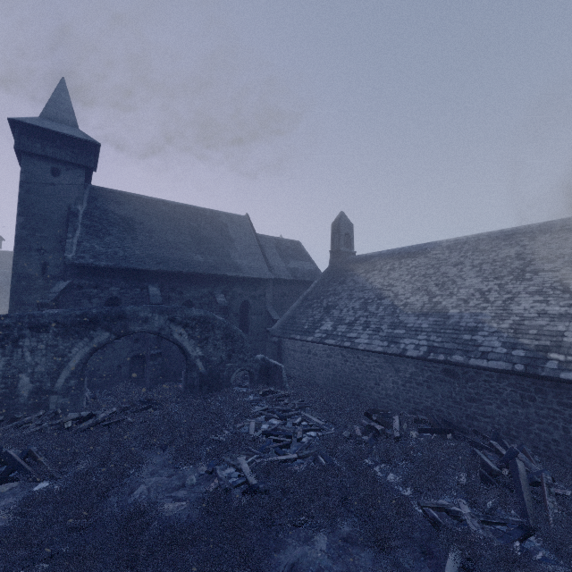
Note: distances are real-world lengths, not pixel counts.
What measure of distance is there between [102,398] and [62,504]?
30.0ft

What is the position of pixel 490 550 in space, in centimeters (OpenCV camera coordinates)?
(373, 484, 522)

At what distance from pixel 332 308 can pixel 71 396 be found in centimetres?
1432

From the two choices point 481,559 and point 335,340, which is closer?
point 481,559

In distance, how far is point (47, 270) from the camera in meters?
17.0

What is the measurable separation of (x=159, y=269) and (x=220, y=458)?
1249 cm

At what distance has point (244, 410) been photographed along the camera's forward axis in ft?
42.6

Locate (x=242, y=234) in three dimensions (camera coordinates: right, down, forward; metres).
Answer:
(-3.78, -4.48, 24.92)

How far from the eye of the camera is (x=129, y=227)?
19.2m

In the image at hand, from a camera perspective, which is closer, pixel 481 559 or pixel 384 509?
pixel 481 559

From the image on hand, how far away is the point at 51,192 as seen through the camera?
17.4 meters

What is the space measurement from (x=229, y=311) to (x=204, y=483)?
1372cm

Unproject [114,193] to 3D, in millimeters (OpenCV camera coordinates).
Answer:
(-12352, -6676, 20641)

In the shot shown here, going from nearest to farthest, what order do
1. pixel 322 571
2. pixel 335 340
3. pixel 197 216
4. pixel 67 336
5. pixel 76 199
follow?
1. pixel 322 571
2. pixel 67 336
3. pixel 335 340
4. pixel 76 199
5. pixel 197 216

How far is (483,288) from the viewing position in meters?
12.8

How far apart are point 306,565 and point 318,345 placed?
12014 millimetres

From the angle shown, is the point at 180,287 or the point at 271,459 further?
the point at 180,287

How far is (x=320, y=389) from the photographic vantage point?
16.5 meters

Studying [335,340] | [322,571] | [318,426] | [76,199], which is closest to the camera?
[322,571]

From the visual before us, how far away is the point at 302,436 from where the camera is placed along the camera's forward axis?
1053cm

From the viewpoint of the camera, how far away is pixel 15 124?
54.0 feet

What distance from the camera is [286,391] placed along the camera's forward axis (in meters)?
14.8

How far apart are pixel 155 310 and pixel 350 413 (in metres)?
10.2
